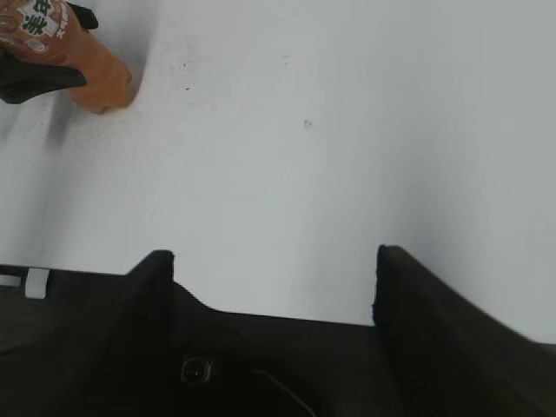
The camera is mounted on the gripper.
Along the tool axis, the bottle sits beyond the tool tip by 240 mm.
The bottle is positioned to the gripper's left.
